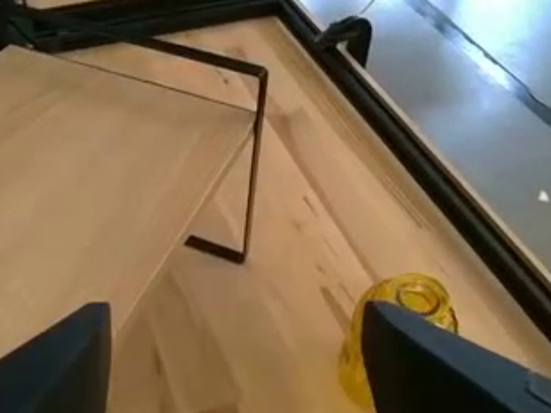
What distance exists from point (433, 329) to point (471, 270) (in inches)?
16.71

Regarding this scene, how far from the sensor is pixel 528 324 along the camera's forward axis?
46.7 cm

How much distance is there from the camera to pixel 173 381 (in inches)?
15.65

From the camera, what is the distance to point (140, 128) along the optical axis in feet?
1.171

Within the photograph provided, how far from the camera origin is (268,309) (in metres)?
0.449

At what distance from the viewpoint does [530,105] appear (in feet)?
7.119

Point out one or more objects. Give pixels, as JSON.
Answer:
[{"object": "yellow vase", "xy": [356, 365]}]

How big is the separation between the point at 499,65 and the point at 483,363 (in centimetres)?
245.7

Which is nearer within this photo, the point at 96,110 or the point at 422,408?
the point at 422,408

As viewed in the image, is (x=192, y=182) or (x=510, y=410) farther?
(x=192, y=182)

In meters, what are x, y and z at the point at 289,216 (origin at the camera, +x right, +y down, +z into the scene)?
(0.010, 0.009, 0.518)

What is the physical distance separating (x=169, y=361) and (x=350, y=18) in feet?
1.479

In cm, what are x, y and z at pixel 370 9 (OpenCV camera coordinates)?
(38.5, -82.5, 255.8)

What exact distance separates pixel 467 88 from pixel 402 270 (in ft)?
6.155

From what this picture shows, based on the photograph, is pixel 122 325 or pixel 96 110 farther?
pixel 96 110

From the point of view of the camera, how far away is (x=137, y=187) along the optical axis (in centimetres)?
32.0

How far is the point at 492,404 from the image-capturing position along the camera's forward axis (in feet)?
0.236

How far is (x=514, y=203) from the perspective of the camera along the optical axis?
1.818 m
